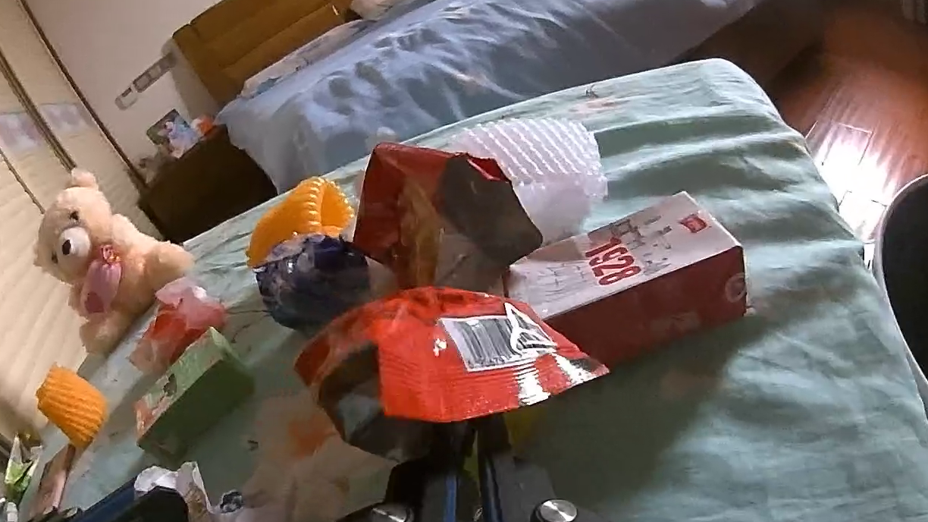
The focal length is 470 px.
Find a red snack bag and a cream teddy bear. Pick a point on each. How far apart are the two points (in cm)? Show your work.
Red snack bag: at (421, 354), depth ≈ 9.7 cm
Cream teddy bear: at (114, 268), depth ≈ 44.0 cm
Offset in the image plane ≈ 39.1 cm
Depth offset = 44.0 - 9.7 = 34.3 cm
Total distance = √(offset in the image plane² + depth offset²) = √(39.1² + 34.3²) = 52.0 cm
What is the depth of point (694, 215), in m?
0.156
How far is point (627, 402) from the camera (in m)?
0.153
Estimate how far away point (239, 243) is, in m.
0.474
